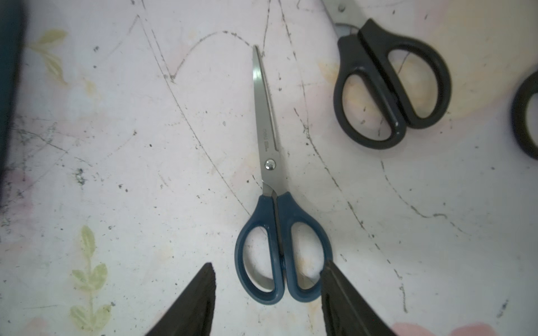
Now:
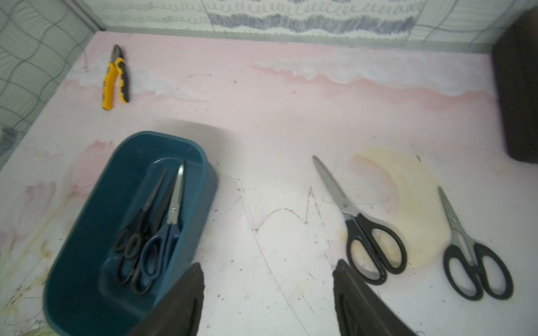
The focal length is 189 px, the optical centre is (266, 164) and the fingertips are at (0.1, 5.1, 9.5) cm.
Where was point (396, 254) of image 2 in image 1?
[427, 97]
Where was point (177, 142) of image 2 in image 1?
out of view
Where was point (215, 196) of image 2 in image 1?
[91, 20]
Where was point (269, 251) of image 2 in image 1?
[196, 112]
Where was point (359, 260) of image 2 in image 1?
[355, 112]
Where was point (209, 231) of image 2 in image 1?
[89, 86]
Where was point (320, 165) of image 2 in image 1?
out of view
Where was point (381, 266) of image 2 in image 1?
[397, 117]
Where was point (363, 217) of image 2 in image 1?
[375, 28]
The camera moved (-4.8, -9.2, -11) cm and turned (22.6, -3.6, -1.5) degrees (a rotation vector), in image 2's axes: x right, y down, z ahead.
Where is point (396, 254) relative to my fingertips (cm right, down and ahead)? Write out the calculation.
Same point in image 1: (427, 97)
Lens distortion: small, but non-square pixels can throw off triangulation
Estimated depth ≈ 23.2 cm
Right of the camera ≈ 16.1 cm
Down from the camera ≈ 10.4 cm
Offset = (right, down, depth) - fingertips = (16.1, 10.4, 23.2) - (0.1, 5.1, 9.5) = (16.0, 5.3, 13.7) cm
Would closing now pinch that exact spot? no
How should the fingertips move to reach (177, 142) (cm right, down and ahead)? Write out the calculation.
Same point in image 1: out of view, so can't triangulate
Estimated depth ≈ 28.1 cm
Right of the camera ≈ -13.3 cm
Down from the camera ≈ -3.1 cm
Offset = (right, down, depth) - fingertips = (-13.3, -3.1, 28.1) - (0.1, 5.1, 9.5) = (-13.4, -8.2, 18.6) cm
Would closing now pinch that exact spot? no
